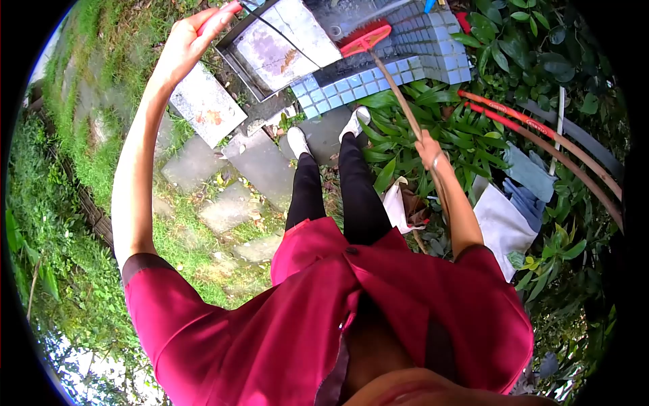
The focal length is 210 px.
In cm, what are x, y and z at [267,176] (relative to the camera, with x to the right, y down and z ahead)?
(-35.0, -16.2, 125.6)

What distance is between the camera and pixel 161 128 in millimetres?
1052

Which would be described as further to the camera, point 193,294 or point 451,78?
point 451,78

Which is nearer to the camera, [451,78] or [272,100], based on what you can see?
[451,78]

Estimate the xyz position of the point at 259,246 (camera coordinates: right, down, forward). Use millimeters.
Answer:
(-564, 378, 1729)

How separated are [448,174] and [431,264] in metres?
0.236

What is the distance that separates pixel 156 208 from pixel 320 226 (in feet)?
6.179

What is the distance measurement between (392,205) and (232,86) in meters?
1.059

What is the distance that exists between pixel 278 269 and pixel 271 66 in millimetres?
680

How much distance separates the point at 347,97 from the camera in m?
0.704

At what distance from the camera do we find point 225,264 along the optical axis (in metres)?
1.988

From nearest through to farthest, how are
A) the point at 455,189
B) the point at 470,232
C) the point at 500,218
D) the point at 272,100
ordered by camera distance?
the point at 470,232, the point at 455,189, the point at 500,218, the point at 272,100

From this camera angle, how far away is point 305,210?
2.205 ft

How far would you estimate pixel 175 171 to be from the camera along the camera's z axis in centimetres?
125.0

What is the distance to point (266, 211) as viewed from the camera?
145.4 centimetres

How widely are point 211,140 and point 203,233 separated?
915 millimetres

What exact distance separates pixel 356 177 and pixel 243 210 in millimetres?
1019

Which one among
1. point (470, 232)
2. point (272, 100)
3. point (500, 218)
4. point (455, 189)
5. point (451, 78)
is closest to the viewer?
point (470, 232)

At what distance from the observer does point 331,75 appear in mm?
843

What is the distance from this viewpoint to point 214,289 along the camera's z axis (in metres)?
2.228

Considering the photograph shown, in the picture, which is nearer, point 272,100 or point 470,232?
point 470,232

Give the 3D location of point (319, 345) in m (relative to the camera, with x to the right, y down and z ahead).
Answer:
(-0.003, 0.120, 0.144)

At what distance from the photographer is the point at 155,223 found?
1505 millimetres
